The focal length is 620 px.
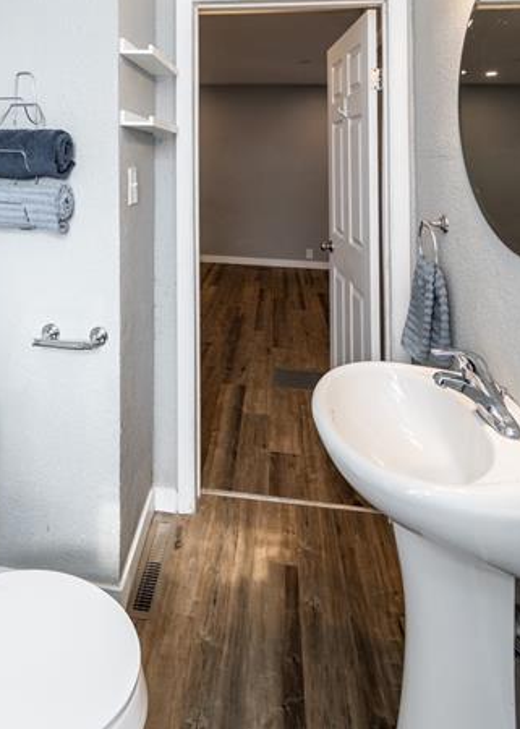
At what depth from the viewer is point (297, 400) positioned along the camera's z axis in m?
3.79

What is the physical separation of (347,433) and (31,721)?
2.59 feet

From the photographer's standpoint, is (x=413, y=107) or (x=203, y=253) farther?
(x=203, y=253)

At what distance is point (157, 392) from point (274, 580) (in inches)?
32.0

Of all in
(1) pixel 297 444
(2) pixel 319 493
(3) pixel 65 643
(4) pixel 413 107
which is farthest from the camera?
(1) pixel 297 444

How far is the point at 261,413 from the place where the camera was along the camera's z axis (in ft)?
11.8

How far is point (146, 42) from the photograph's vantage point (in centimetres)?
208

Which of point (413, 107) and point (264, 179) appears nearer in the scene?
point (413, 107)

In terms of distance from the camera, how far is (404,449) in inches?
58.4

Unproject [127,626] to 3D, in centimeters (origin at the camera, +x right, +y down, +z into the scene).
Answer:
(-25, 49, 113)

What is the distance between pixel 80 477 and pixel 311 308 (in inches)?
177

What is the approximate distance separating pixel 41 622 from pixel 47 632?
1.2 inches

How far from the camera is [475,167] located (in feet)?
5.12

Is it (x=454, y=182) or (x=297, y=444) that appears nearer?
(x=454, y=182)

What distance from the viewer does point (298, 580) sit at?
6.95ft

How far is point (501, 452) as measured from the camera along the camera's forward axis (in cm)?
116

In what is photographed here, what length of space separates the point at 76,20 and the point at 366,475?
145 cm

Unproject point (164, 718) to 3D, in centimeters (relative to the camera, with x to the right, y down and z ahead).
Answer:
(-24, 88, 152)

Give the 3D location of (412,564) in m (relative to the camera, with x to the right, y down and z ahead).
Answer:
(0.28, 0.37, 1.16)

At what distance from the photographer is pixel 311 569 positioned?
86.2 inches

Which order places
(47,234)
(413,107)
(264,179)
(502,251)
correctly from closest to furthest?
1. (502,251)
2. (47,234)
3. (413,107)
4. (264,179)

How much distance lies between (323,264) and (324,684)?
269 inches

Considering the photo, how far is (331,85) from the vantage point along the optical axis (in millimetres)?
3171
